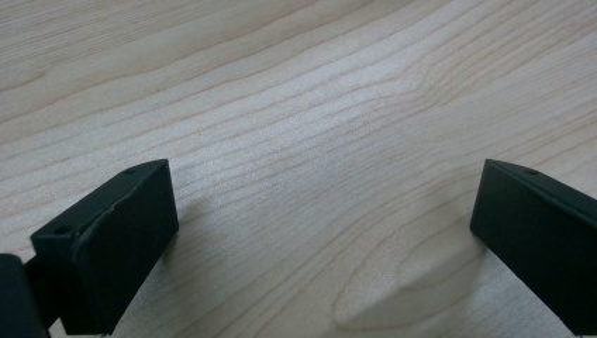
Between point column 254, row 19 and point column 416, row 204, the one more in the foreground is point column 416, row 204.
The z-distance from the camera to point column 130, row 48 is 5 inches.
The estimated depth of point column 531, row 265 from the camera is 3 inches.
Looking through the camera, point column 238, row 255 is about 4 inches away.
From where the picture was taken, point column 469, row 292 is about 4 inches away.
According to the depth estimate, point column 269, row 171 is 4 inches from the camera.
